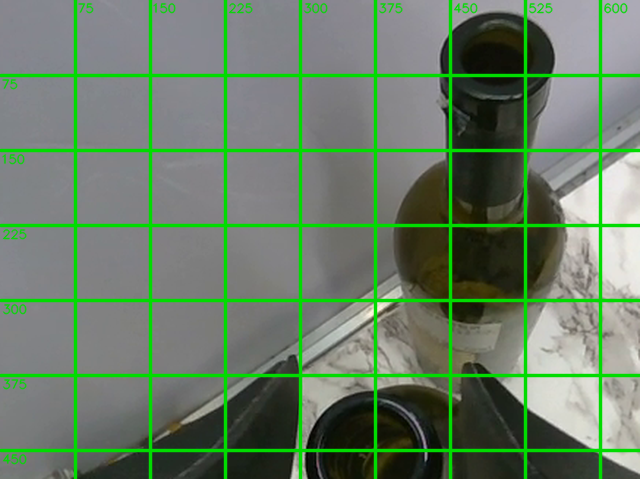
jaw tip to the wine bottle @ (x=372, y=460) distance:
32 mm
